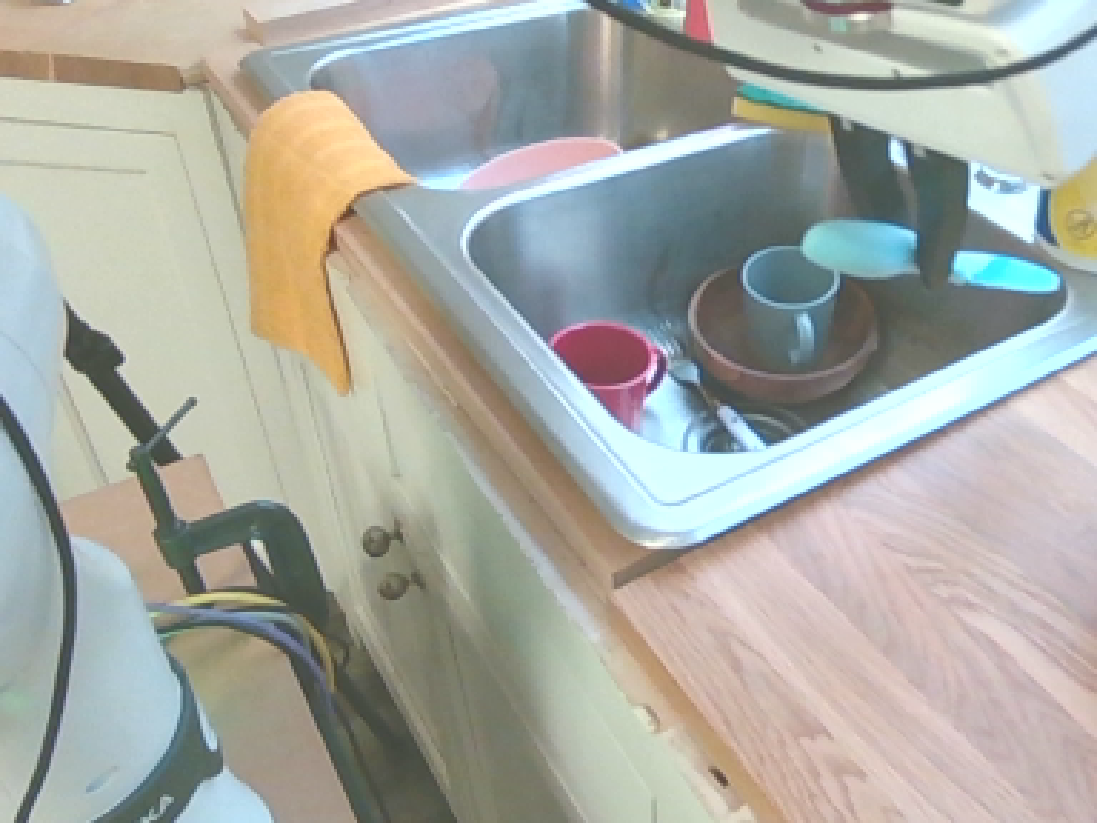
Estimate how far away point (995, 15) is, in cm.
38.8
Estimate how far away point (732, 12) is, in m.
0.521
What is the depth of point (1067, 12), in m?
0.392
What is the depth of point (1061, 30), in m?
0.391
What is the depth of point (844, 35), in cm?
47.2
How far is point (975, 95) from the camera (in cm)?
42.8
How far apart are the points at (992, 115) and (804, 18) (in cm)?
10.3
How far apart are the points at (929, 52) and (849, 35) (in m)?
0.044
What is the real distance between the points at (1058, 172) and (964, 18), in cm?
6.9
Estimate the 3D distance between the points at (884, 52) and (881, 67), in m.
0.008
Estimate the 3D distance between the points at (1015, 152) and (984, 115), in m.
0.019
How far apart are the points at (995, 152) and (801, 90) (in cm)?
11.1
